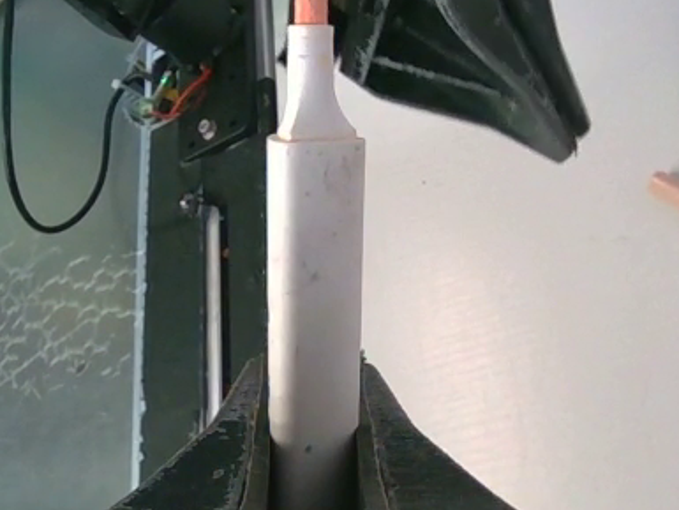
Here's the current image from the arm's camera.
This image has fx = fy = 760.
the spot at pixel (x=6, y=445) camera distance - 0.584 m
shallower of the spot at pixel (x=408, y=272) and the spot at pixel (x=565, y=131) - the spot at pixel (x=565, y=131)
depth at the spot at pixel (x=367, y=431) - 0.106 m
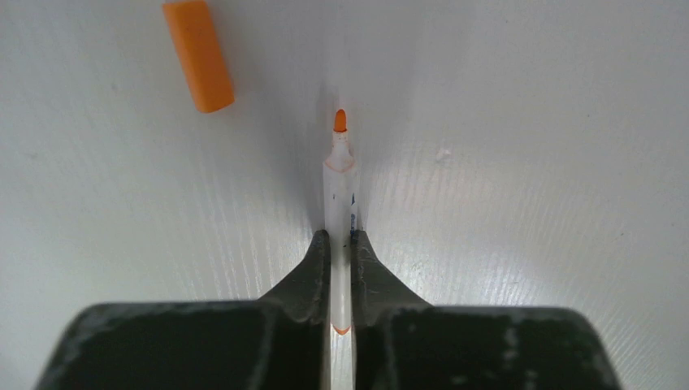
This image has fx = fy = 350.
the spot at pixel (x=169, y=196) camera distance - 0.133 m
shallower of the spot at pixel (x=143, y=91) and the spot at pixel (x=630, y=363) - the spot at pixel (x=143, y=91)
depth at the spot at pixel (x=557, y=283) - 0.176 m
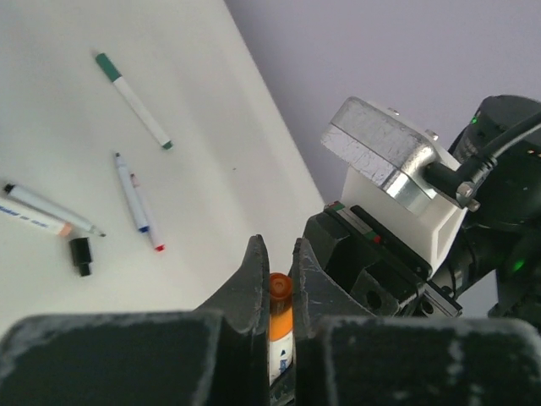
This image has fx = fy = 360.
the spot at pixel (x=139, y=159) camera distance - 0.401 m
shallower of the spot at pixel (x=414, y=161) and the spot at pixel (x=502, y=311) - the spot at pixel (x=414, y=161)
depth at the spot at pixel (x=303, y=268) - 0.107 m
